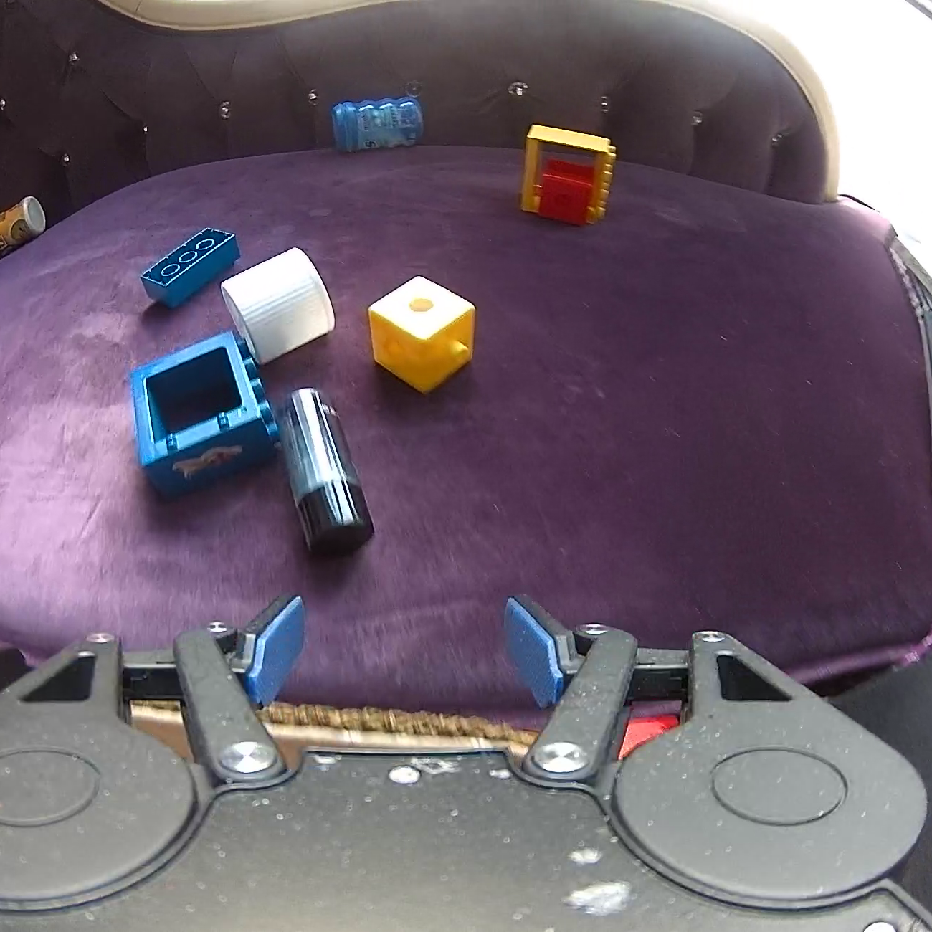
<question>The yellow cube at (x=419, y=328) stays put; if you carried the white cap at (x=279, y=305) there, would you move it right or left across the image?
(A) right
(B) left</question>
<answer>A</answer>
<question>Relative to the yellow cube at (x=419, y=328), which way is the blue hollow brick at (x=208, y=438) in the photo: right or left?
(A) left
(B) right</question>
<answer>A</answer>
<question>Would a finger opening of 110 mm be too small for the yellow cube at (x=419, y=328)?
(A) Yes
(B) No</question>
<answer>B</answer>
